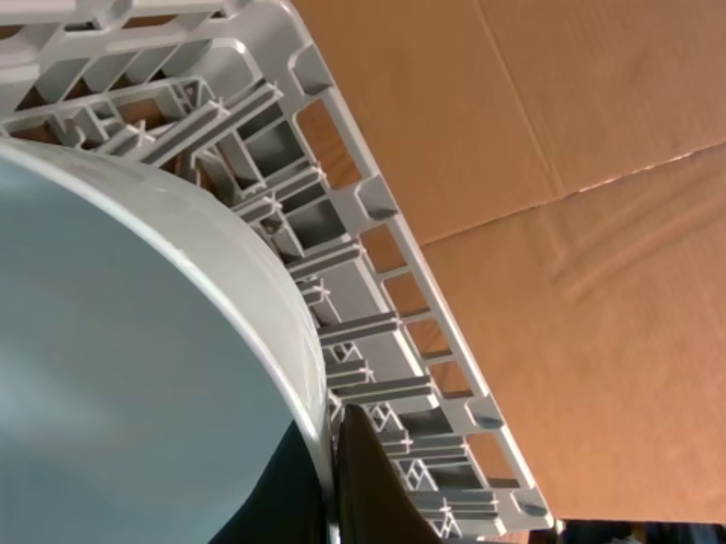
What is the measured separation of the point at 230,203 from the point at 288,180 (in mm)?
47

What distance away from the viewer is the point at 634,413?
21.54 inches

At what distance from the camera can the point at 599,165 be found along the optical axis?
0.454m

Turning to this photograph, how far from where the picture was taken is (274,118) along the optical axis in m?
0.344

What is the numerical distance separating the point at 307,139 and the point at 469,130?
200mm

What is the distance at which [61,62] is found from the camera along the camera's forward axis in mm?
213

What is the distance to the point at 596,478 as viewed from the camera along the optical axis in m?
0.602

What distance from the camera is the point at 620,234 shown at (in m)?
0.473

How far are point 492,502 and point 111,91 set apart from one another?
0.423 meters

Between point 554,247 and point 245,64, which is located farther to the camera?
point 554,247

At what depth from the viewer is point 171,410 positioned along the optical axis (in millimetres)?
130

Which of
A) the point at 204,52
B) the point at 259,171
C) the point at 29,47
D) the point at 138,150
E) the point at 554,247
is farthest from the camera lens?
the point at 554,247

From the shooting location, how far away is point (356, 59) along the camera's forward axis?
0.495 metres

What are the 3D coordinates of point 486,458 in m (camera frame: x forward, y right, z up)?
(0.418, 0.102, -0.156)

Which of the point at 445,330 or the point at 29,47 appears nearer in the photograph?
the point at 29,47

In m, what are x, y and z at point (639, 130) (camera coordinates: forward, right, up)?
(0.430, 0.232, 0.119)

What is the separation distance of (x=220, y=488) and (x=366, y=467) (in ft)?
0.264

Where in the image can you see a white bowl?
[24, 333]
